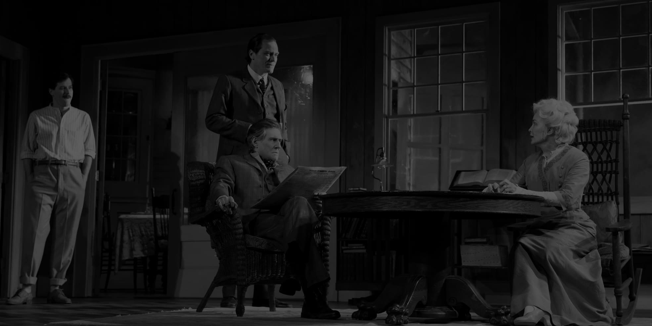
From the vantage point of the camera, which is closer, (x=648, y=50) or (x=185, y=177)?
(x=648, y=50)

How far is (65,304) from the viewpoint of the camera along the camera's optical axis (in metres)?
5.65

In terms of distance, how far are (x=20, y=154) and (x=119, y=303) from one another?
1.63 meters

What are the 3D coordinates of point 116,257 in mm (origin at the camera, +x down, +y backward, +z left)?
(987, -7918, 2175)

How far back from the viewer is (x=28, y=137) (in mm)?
6001

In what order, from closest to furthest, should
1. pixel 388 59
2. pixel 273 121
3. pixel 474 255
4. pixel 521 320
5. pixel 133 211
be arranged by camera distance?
pixel 521 320, pixel 273 121, pixel 474 255, pixel 388 59, pixel 133 211

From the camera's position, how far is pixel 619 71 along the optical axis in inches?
218

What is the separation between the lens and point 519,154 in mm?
5540

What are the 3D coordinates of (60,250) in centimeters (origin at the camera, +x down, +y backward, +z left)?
(69, -601, 210)

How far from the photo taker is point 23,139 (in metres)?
6.35

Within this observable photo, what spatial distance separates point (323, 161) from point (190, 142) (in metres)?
1.30

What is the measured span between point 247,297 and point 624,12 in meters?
5.64

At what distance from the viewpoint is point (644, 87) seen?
8.87 m

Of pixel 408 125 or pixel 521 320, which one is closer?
pixel 521 320

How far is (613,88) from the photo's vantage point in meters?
9.15

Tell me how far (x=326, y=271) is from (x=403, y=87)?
8.67ft

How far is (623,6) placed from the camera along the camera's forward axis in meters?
8.94

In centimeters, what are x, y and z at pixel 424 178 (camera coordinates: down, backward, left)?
(18, -924, -120)

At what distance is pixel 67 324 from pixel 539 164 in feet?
8.33

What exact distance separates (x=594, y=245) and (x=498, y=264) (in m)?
1.37

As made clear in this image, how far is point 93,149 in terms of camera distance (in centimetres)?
630

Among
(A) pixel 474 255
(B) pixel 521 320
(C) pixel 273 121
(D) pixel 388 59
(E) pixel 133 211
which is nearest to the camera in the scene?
(B) pixel 521 320

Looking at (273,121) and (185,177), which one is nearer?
(273,121)
